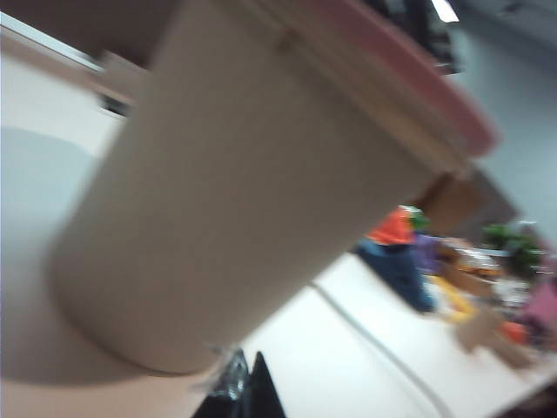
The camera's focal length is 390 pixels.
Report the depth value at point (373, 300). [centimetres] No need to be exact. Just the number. 73
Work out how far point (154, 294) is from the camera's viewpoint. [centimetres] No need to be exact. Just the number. 26
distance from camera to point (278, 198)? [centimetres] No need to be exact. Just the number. 22
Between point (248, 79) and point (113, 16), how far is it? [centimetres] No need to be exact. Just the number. 55
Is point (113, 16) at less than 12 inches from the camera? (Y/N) N
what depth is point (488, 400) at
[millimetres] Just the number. 723
